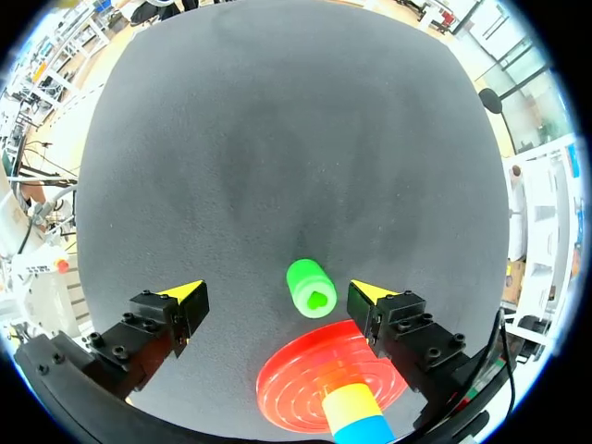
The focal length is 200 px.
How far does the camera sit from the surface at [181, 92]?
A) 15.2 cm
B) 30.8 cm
A)
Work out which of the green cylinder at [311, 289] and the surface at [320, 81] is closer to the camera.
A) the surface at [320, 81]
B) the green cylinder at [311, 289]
B)
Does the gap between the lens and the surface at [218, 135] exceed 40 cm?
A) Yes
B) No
B)
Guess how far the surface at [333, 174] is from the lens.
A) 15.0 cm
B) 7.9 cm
A)
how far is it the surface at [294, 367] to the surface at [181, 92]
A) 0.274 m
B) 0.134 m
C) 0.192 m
A)
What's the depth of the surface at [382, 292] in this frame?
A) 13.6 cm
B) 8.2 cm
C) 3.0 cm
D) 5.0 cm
B)
